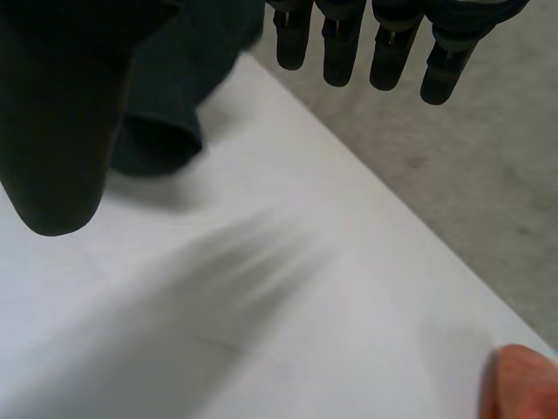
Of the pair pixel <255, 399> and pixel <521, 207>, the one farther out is pixel <521, 207>.
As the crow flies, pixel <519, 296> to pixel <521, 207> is 15.6 centimetres.
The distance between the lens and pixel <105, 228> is 26.7 centimetres.
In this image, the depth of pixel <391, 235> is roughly 52.0 centimetres.
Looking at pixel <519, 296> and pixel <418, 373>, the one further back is pixel <519, 296>.
